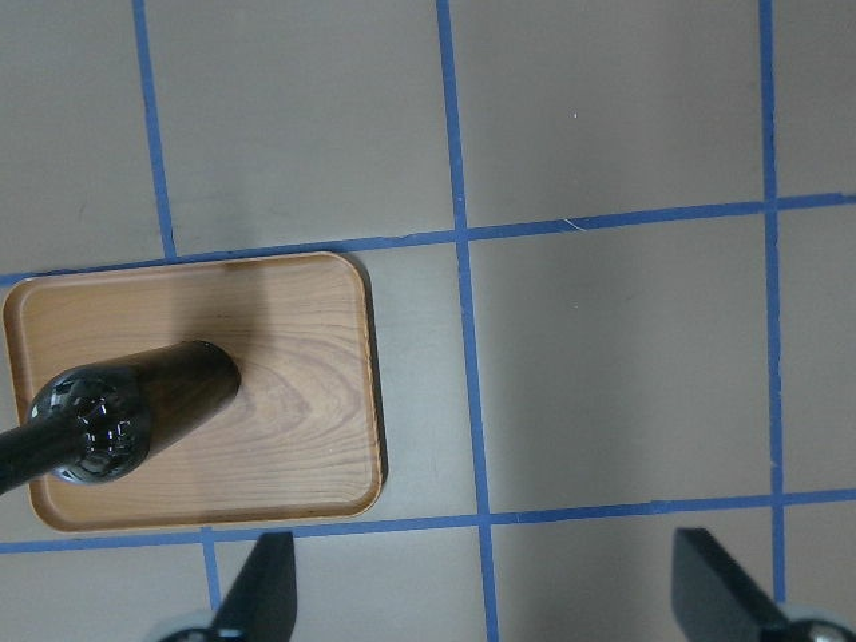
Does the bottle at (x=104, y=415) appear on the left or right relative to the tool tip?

The answer is left.

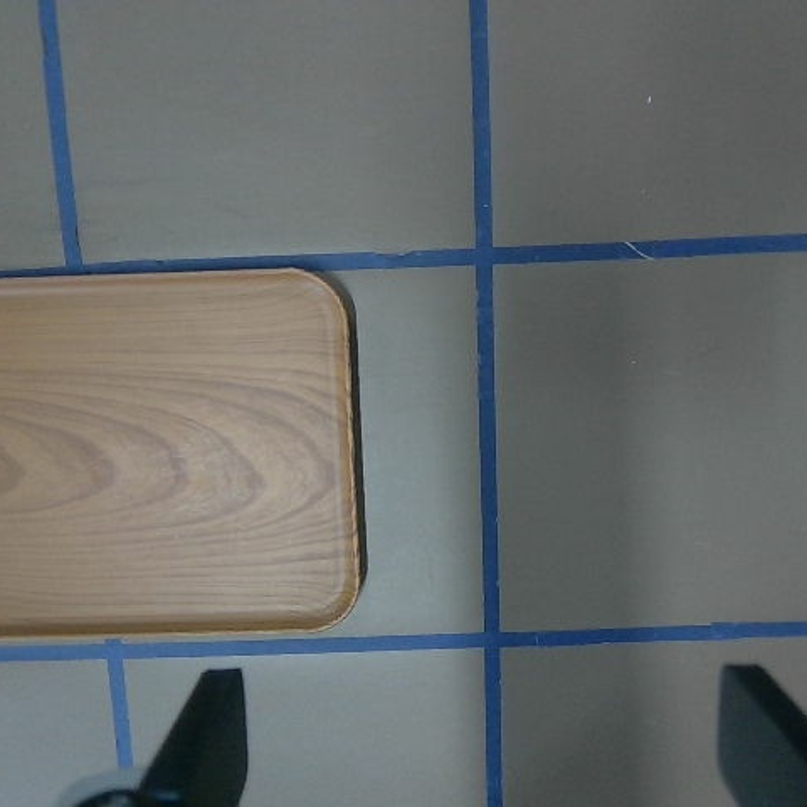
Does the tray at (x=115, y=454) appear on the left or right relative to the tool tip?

The answer is left.

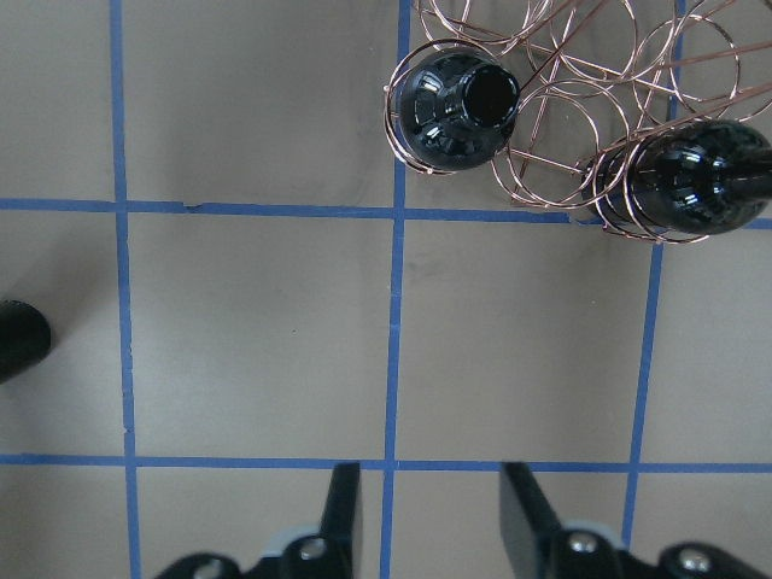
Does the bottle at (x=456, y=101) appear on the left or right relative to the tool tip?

The answer is right.

